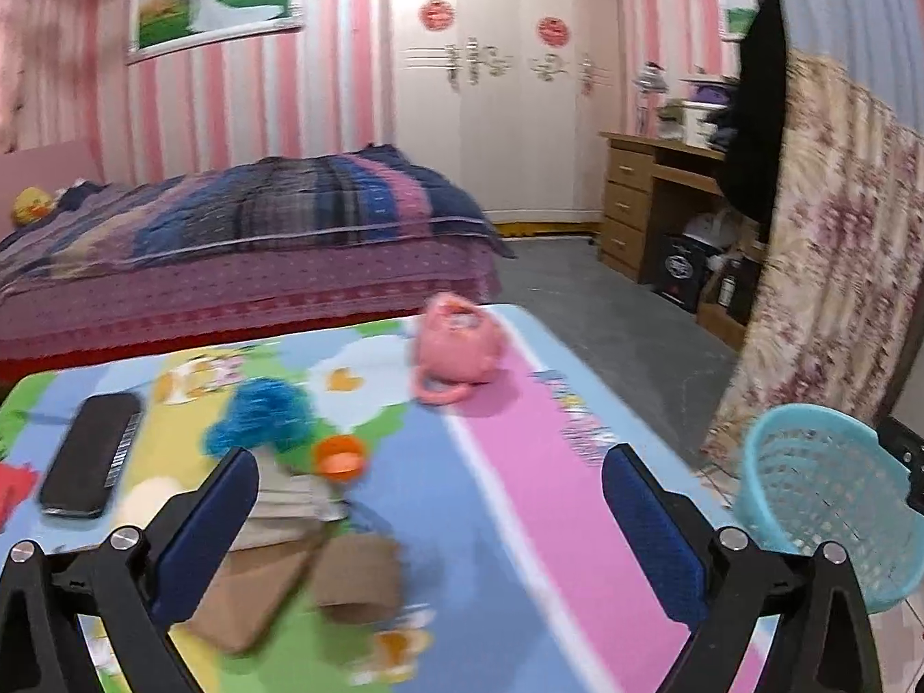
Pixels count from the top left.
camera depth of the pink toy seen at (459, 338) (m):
0.37
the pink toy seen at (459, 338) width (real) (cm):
8
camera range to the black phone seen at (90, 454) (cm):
27
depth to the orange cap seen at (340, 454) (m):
0.31
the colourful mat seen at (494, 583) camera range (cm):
22
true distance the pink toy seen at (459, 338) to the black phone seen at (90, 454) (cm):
35
